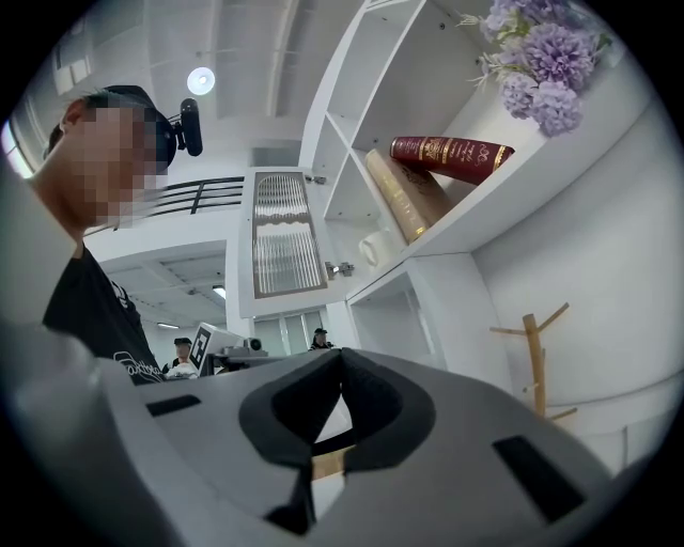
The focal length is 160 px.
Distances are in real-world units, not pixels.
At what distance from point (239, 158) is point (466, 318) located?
4.162 m

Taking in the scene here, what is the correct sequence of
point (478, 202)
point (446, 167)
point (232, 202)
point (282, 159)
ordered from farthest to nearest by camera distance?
point (282, 159) > point (232, 202) > point (446, 167) > point (478, 202)

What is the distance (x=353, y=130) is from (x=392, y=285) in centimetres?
48.3

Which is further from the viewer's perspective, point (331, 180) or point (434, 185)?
point (331, 180)

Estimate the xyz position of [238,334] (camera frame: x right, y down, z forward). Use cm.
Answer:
(-92.7, 56.3, 125.0)

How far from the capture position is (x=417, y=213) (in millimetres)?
226

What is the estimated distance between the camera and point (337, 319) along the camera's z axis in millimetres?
1353

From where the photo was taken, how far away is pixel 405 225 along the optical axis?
0.243 metres

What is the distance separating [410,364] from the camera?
0.258 feet

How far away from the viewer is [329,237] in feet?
1.811

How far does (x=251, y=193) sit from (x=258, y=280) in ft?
1.164

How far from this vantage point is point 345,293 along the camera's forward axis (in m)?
0.484

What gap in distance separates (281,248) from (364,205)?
13.08 inches

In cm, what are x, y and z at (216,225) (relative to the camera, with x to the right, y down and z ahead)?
(-143.5, -52.6, 153.2)

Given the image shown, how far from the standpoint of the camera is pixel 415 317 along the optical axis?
515 millimetres

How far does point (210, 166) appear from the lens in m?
2.329

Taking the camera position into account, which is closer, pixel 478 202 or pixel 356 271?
pixel 478 202

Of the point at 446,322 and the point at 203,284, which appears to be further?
the point at 203,284

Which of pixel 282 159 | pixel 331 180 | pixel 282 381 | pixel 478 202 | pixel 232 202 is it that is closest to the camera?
pixel 282 381

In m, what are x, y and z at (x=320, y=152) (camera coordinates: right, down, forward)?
(-0.097, -0.521, 0.604)

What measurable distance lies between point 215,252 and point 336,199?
7.545 ft

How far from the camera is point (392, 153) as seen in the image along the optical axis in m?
0.265

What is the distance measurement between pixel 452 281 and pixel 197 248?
2263 mm
